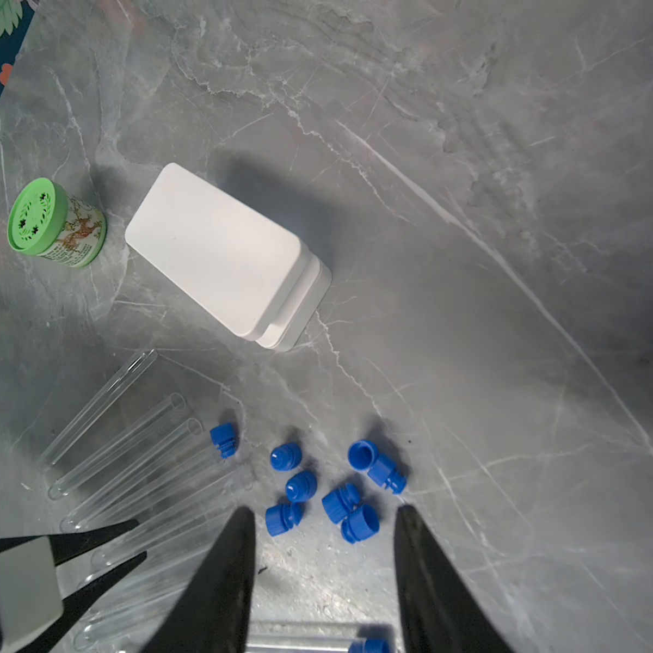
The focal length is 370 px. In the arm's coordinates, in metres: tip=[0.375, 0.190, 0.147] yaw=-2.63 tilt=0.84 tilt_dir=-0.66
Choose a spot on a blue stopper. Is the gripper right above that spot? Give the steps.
Blue stopper: pixel (302, 486)
Spot straight below the gripper: (402, 480)
Error right in the picture ≈ -0.059 m
Error up in the picture ≈ -0.006 m
Picture right, in the arm's axes = (cos(yaw), sin(yaw)) = (cos(-2.63), sin(-2.63)) = (-0.872, -0.490)
Picture up, in the arm's axes = (-sin(yaw), cos(yaw)) = (0.490, -0.872)
Move = error right × picture right + error up × picture up = -0.059 × (-0.872, -0.490) + (-0.006) × (0.490, -0.872) = (0.049, 0.034) m
New position = tip + move = (0.375, 0.190) + (0.049, 0.034) = (0.424, 0.224) m
Length of the move = √(0.049² + 0.034²) = 0.060 m
Lined up (within 0.02 m)? 0.060 ≥ 0.02, so no
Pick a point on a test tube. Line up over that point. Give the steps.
Test tube: pixel (131, 370)
Spot straight below the gripper: (402, 480)
Error right in the picture ≈ -0.228 m
Error up in the picture ≈ 0.070 m
Picture right, in the arm's axes = (cos(yaw), sin(yaw)) = (cos(-2.63), sin(-2.63)) = (-0.872, -0.490)
Picture up, in the arm's axes = (-sin(yaw), cos(yaw)) = (0.490, -0.872)
Move = error right × picture right + error up × picture up = -0.228 × (-0.872, -0.490) + 0.070 × (0.490, -0.872) = (0.233, 0.051) m
New position = tip + move = (0.375, 0.190) + (0.233, 0.051) = (0.608, 0.241) m
Length of the move = √(0.233² + 0.051²) = 0.239 m
Lined up to begin with (within 0.02 m)? 0.239 ≥ 0.02, so no
